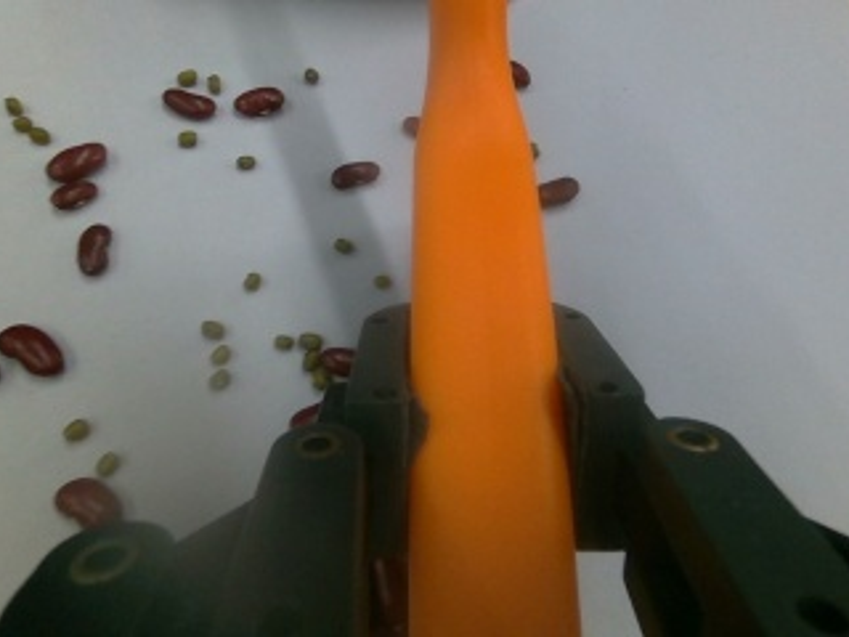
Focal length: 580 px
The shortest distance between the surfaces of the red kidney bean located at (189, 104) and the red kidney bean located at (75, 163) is 0.023 m.
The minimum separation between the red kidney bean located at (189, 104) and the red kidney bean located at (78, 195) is 0.033 m.
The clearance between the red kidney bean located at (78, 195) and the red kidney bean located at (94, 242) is 0.008 m.
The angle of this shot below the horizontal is 63 deg.
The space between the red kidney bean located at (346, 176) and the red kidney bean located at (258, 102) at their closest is 0.028 m.
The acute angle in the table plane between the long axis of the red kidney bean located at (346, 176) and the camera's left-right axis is 18 deg.
